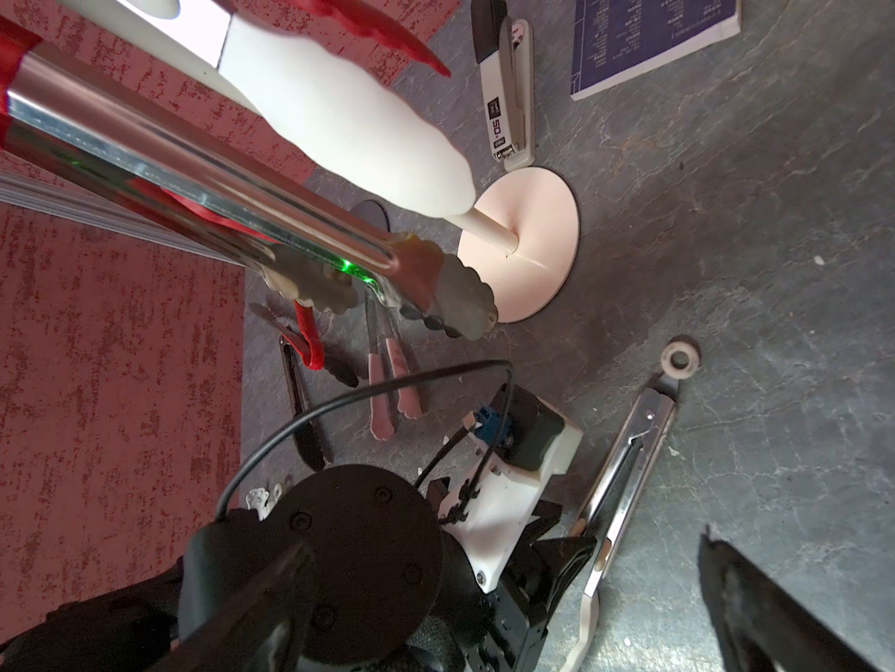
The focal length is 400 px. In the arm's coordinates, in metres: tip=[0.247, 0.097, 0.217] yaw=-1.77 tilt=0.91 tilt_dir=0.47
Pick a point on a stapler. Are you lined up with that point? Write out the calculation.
Stapler: pixel (508, 85)
Going straight down, the gripper lands at: (709, 486)
Offset right in the image ≈ -0.127 m
Offset up in the image ≈ 0.317 m
Image right, in the arm's axes = (cos(yaw), sin(yaw)) = (cos(-1.77), sin(-1.77)) = (-0.198, -0.980)
Image up, in the arm's axes = (-sin(yaw), cos(yaw)) = (0.980, -0.198)
Move = offset right * image right + offset up * image up = -0.127 * (-0.198, -0.980) + 0.317 * (0.980, -0.198) = (0.336, 0.062) m
Target = tip + move = (0.247, 0.097) + (0.336, 0.062) = (0.583, 0.159) m
Distance to move = sqrt(0.336^2 + 0.062^2) = 0.342 m
Lined up (within 0.02 m)? 0.342 >= 0.02, so no
